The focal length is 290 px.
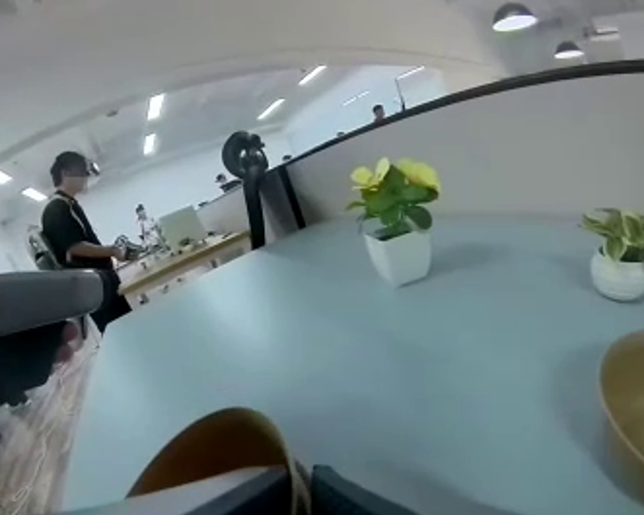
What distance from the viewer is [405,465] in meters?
0.144

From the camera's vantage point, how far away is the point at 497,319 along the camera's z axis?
0.255 meters

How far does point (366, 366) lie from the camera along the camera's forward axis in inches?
9.66

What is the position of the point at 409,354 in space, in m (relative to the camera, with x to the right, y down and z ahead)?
(0.079, 0.084, 0.245)

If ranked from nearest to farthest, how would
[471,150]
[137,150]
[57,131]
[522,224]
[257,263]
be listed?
[522,224] → [471,150] → [257,263] → [57,131] → [137,150]

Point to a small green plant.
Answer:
(625, 253)

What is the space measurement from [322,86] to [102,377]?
5533 millimetres

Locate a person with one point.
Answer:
(76, 234)

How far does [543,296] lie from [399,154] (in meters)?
0.550

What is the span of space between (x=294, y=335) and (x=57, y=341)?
9.59 inches

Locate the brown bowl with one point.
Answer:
(207, 451)

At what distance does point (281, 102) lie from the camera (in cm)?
502.2

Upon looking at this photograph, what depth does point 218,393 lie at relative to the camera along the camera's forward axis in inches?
10.32

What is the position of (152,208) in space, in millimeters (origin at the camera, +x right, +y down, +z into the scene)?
(-2860, -930, 4648)

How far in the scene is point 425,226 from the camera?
349mm

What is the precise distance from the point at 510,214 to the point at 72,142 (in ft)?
17.906

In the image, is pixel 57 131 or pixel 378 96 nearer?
pixel 57 131

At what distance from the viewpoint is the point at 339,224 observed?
0.905 meters

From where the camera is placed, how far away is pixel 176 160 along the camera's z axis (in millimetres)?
4931

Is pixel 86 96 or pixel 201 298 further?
pixel 86 96
